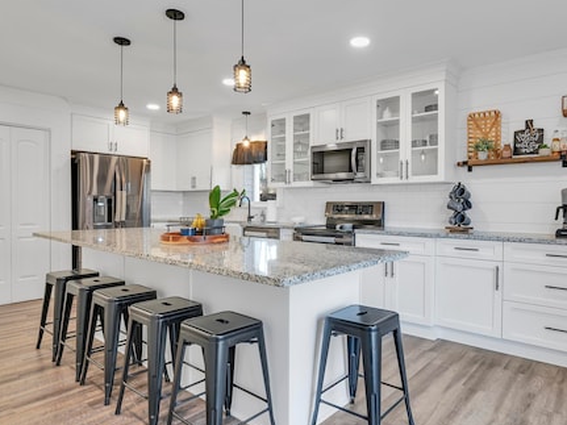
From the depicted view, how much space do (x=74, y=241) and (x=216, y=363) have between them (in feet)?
5.66

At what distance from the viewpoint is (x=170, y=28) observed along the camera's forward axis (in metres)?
3.03

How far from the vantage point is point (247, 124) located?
5.90m

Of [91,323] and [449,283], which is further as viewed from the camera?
[449,283]

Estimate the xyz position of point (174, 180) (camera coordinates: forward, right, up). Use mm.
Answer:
(6600, -1709, 506)

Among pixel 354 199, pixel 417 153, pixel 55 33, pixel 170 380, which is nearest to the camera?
pixel 170 380

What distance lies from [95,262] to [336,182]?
8.03 ft

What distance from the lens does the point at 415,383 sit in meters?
2.56

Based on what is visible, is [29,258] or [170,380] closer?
[170,380]

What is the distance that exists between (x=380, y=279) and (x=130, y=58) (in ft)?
9.79

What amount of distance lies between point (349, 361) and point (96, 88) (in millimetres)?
4063

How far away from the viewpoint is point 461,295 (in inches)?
127

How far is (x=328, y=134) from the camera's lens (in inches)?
174

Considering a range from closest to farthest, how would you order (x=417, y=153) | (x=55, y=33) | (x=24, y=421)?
(x=24, y=421) < (x=55, y=33) < (x=417, y=153)

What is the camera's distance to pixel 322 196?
4.84 m

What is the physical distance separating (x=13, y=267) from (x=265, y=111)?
3506 millimetres

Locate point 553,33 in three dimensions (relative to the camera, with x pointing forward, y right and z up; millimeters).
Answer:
(2888, 2030, 1346)

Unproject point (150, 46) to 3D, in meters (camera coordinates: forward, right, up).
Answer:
(3.39, -1.07, 1.35)

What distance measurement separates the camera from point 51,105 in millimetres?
5055

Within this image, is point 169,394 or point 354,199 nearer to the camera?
point 169,394

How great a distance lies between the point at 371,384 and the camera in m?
1.78

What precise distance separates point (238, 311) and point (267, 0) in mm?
1906

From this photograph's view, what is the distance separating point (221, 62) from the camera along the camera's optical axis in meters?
3.72
